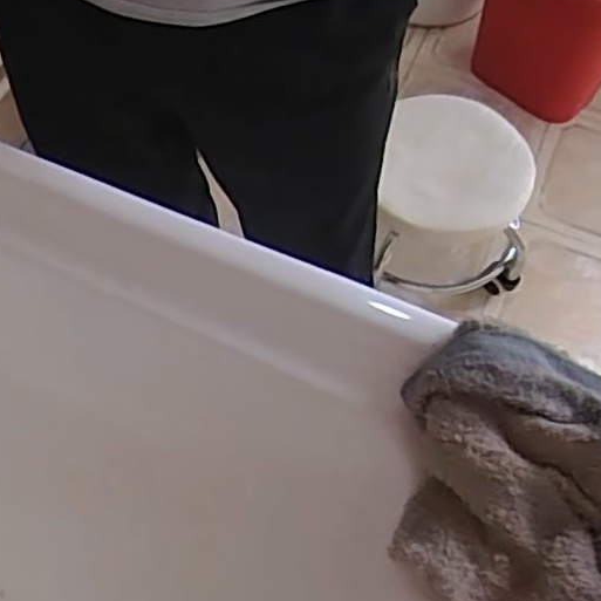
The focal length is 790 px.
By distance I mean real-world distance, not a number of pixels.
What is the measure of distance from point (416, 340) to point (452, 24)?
134.5 cm

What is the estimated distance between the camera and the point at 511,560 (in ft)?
1.229

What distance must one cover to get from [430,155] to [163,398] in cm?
88.3

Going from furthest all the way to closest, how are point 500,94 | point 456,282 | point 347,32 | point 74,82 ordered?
point 500,94 > point 456,282 > point 74,82 > point 347,32

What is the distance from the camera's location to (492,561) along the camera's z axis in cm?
37.6

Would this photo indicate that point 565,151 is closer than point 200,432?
No

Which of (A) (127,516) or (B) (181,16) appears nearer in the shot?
(A) (127,516)

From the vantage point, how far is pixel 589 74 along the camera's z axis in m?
1.519

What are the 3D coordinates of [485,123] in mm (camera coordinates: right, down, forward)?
(295, -285, 1278)

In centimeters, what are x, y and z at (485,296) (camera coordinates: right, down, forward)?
(31.2, -0.8, 138.1)

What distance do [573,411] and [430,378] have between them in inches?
2.57

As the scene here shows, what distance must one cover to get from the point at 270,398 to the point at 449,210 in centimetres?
82.8

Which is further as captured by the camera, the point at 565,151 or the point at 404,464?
the point at 565,151

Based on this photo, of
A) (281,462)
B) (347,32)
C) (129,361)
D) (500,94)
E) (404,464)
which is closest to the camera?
(404,464)

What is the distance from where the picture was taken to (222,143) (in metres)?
0.718

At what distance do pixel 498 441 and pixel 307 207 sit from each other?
0.408 m

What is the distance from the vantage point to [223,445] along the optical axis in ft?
1.600

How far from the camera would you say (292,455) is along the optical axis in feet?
1.512

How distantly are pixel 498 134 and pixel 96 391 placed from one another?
3.043 feet

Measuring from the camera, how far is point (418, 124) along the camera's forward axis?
1.299 meters

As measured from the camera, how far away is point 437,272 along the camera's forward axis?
147.4cm

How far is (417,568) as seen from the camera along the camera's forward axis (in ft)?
1.222

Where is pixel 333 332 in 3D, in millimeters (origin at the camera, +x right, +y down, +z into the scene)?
(18, 17, 440)
